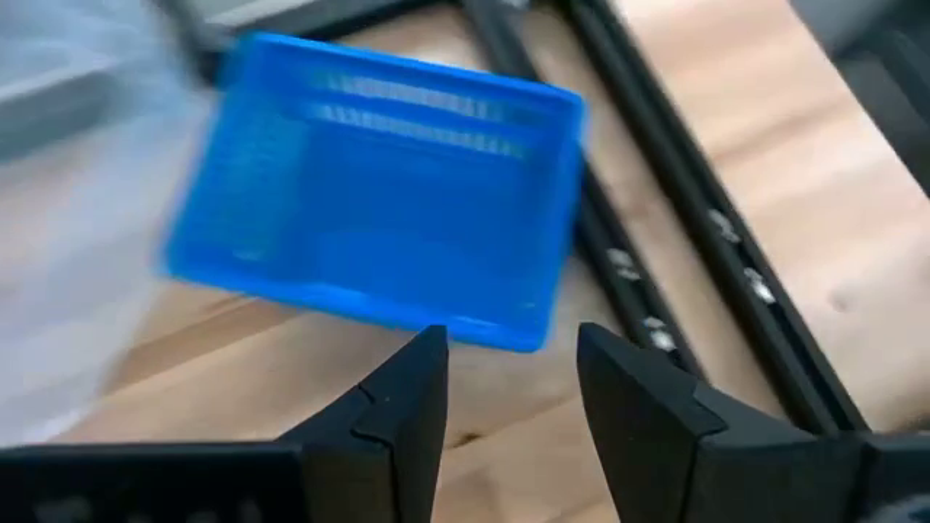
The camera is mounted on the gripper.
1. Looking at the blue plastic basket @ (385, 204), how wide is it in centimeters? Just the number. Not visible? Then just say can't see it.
16.6
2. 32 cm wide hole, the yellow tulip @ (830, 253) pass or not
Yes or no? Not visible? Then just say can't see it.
can't see it
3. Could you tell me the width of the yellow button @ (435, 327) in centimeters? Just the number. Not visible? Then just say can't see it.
can't see it
